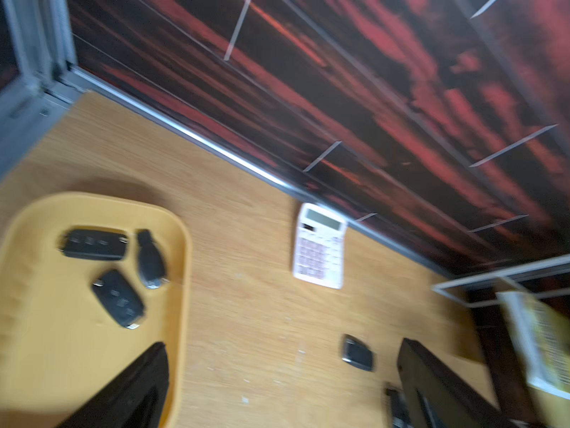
The TCP must translate sideways to align with the box at x=37, y=328, by 10 inches to the left.
Counting only the direction the gripper points, the box at x=37, y=328 is ahead of the jaw tips by 5 inches.
